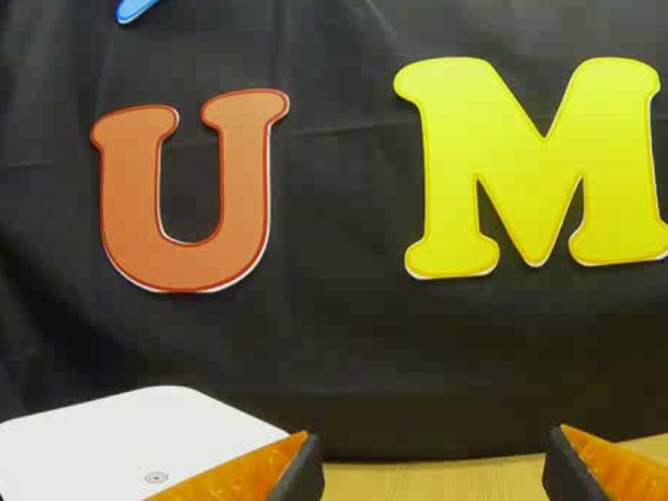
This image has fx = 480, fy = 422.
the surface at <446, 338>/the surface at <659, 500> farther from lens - the surface at <446, 338>
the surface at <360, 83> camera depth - 0.548 metres
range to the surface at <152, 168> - 0.604 metres
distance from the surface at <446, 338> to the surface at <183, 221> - 0.370 metres
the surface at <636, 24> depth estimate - 0.473 metres
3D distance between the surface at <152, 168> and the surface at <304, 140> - 0.218 metres
